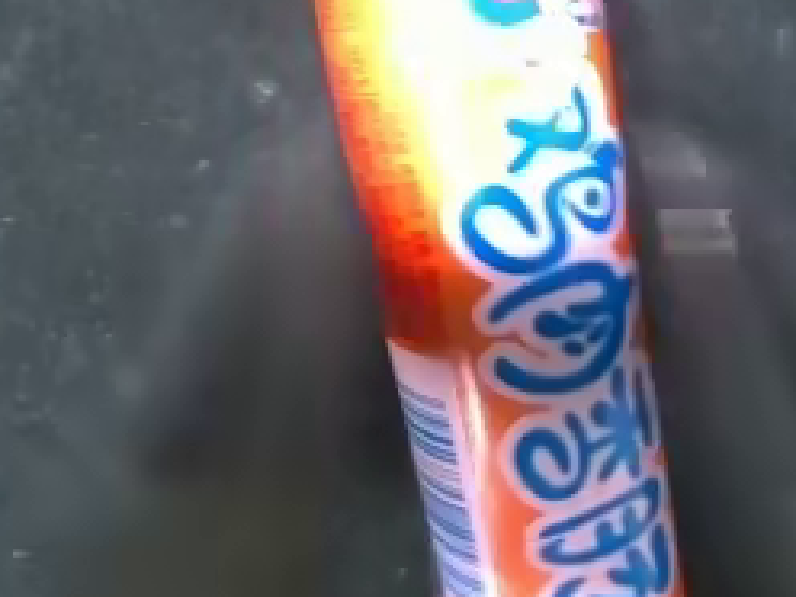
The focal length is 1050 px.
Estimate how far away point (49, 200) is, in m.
0.12
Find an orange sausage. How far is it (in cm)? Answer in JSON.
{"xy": [518, 290], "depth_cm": 10.8}
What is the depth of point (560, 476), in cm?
11.4
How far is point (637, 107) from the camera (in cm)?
12.6
